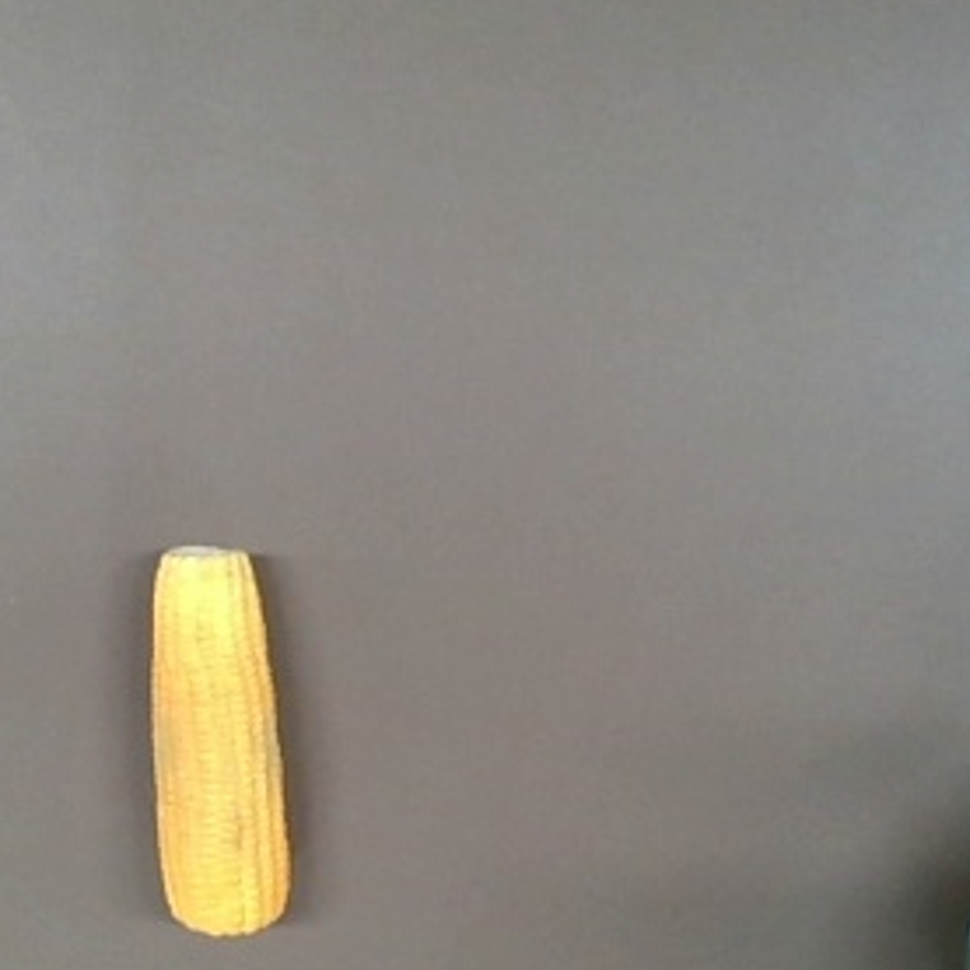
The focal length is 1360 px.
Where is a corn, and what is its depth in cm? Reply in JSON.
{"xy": [218, 754], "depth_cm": 52.0}
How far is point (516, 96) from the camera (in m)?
0.53
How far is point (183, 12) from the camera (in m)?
0.52
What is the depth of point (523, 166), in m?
0.53
